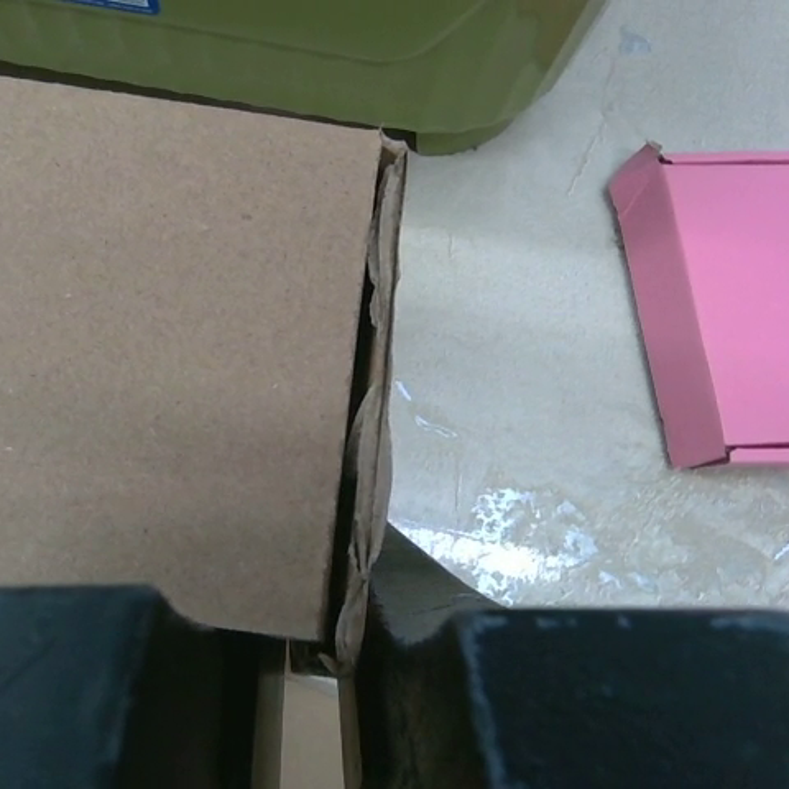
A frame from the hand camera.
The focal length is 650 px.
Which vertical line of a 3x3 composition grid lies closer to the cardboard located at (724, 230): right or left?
right
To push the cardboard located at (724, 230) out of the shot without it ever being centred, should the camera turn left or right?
left
